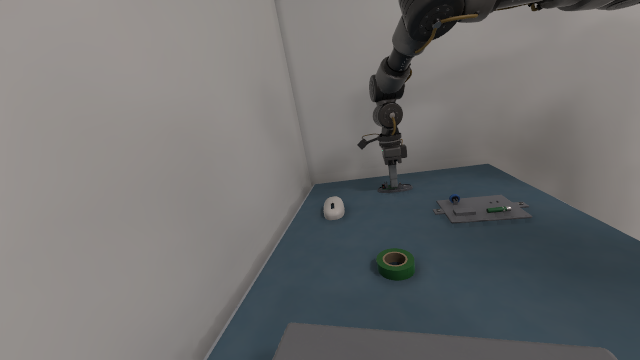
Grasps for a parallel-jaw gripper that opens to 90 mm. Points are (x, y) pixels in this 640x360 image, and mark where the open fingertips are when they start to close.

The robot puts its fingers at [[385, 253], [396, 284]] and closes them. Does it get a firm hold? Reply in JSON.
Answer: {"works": true}

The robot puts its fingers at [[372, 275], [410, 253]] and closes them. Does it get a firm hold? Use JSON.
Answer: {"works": true}

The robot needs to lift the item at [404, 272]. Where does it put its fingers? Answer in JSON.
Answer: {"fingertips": [[371, 266], [421, 266]]}

